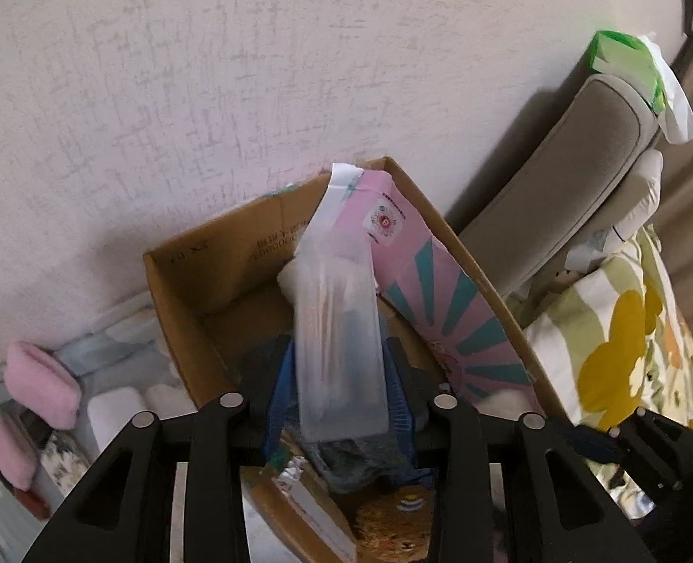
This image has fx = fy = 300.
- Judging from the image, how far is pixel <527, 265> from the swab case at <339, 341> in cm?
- 34.9 centimeters.
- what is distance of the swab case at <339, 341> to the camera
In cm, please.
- 11.5 centimeters.
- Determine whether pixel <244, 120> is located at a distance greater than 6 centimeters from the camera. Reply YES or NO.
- YES.
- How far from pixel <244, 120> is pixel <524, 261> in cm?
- 37.5 centimeters.
